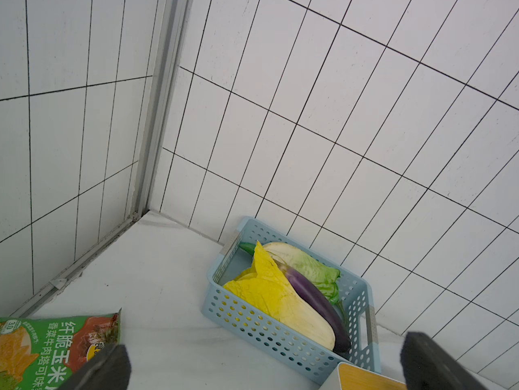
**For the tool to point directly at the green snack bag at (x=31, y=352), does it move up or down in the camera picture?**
down

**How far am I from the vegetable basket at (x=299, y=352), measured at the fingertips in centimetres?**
approx. 37.9cm

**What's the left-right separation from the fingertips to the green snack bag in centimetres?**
24.5cm left

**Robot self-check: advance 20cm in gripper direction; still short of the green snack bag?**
nope

